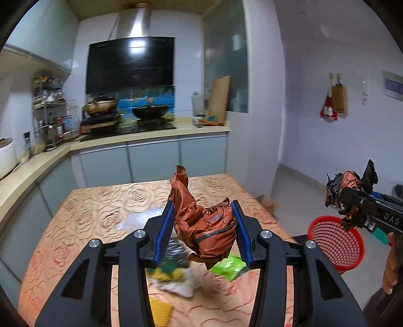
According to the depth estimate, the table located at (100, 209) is 0.385 m from the camera.
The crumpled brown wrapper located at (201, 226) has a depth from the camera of 0.096 m.
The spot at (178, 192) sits 0.120 m from the camera.
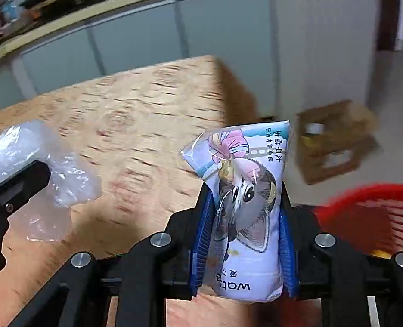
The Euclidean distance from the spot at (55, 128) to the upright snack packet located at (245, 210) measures 0.434 m.
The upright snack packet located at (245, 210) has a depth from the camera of 0.098 m.
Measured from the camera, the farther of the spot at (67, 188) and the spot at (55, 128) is the spot at (55, 128).
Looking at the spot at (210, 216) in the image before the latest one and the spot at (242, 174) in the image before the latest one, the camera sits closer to the spot at (210, 216) in the image before the latest one.
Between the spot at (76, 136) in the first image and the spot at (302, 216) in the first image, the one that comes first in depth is the spot at (76, 136) in the first image.
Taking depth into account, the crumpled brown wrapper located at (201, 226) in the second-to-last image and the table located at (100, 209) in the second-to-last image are 0.428 m apart.
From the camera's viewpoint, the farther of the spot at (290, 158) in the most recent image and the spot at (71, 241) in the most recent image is the spot at (290, 158) in the most recent image.
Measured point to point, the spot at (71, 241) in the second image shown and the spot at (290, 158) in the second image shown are 1.043 m apart.
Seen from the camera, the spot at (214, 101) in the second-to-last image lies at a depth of 1.231 m.
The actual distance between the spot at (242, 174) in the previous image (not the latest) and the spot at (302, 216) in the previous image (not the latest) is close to 0.848 m.
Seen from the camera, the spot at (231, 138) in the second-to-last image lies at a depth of 1.144 m.
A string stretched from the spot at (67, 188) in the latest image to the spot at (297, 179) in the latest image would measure 1.033 m.
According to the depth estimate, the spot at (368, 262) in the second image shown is 0.066 m from the camera.
